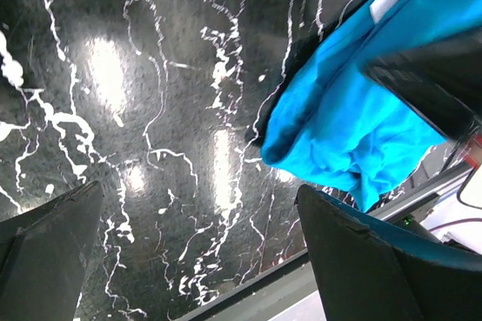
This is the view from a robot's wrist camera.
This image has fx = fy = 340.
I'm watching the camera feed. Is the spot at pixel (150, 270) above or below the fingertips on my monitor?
Below
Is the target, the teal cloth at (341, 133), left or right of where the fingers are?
Right
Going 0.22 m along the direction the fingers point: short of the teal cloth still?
No
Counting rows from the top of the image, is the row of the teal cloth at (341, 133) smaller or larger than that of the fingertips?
Smaller
